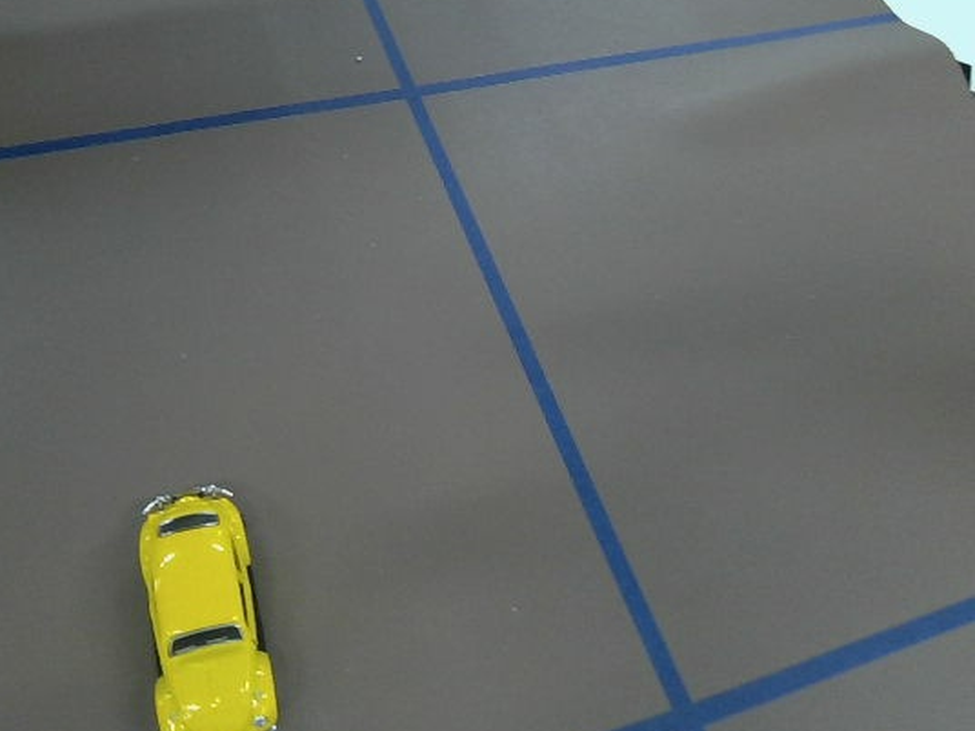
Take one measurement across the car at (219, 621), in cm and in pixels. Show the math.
Actual size ≈ 4.2 cm
Edges: (154, 632), (256, 615)
Size in pixels = √((256 - 154)² + (632 - 615)²) = 103 px
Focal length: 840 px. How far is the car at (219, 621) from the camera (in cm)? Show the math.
Distance = focal length · actual size / size in pixels = 840 · 4.2 / 103 = 34.3 cm
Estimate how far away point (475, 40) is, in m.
0.597
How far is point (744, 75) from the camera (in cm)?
59.9
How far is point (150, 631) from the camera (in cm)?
37.1
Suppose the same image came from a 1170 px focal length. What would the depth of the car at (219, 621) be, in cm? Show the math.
Distance = focal length · actual size / size in pixels = 1170 · 4.2 / 103 = 47.7 cm
